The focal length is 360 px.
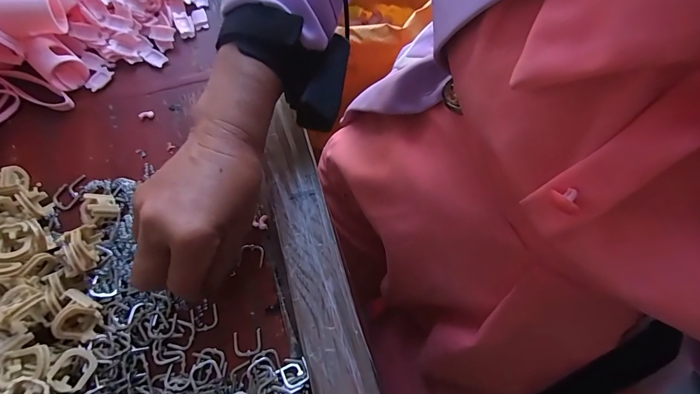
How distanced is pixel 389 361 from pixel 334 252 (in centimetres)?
21.2

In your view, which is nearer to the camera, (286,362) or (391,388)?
(286,362)

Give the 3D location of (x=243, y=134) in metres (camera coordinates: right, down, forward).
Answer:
(-0.065, -0.038, 0.220)

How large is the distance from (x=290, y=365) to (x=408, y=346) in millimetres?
185

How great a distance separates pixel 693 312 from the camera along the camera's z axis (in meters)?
0.15

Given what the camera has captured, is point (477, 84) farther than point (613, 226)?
Yes

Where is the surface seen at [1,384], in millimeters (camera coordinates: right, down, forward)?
(-201, 108, 209)

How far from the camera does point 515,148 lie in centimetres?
17.3

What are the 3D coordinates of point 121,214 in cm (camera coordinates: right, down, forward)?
(-17.7, 1.3, 28.0)

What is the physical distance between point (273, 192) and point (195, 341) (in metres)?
0.12

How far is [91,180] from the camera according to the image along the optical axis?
29.0 centimetres

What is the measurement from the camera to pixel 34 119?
0.31 metres

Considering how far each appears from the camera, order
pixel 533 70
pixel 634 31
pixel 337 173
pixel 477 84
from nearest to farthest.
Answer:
pixel 634 31, pixel 533 70, pixel 477 84, pixel 337 173

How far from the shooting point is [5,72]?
0.31m

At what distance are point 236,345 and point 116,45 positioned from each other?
0.921ft

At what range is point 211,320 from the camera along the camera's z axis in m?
0.26

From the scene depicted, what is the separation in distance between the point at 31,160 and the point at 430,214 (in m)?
0.33

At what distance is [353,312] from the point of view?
248 millimetres

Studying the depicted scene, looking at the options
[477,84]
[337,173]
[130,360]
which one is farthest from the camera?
[337,173]

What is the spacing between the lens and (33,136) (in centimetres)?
30.3

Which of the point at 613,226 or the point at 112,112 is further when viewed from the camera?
the point at 112,112

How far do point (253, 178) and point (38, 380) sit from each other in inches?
6.63

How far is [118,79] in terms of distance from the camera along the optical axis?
0.33 metres
